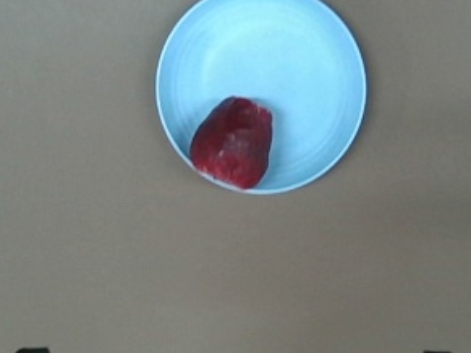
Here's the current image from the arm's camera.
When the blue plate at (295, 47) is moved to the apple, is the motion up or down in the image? down
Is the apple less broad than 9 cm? yes
